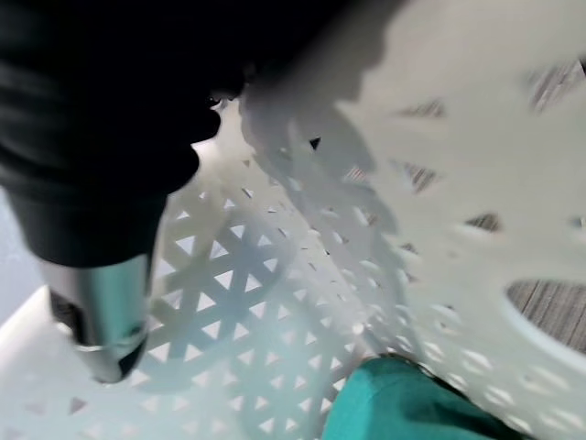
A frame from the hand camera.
1. How much distance separates the camera from the spot at 49,268?
A: 0.327 m B: 0.034 m C: 0.154 m D: 0.072 m
D
2. How much distance separates the camera from the spot at 451,246?
A: 0.032 m B: 0.065 m
B
3. How much distance separates the camera from the spot at 450,285?
A: 0.075 m B: 0.049 m
A
4. How much distance separates the camera from the spot at 194,140?
A: 0.034 m B: 0.062 m
B
5. How much distance separates the camera from the spot at 73,215?
A: 0.059 m B: 0.036 m C: 0.097 m D: 0.022 m
A
6. How much distance separates the camera from the spot at 295,260?
A: 0.088 m B: 0.155 m C: 0.274 m
B
7. Depth estimate for the spot at 309,192, please.
A: 0.093 m B: 0.220 m C: 0.143 m
A
8. If you stretched a string from the spot at 295,260 straight to the spot at 73,215, how long would it be?
A: 0.173 m B: 0.110 m
B
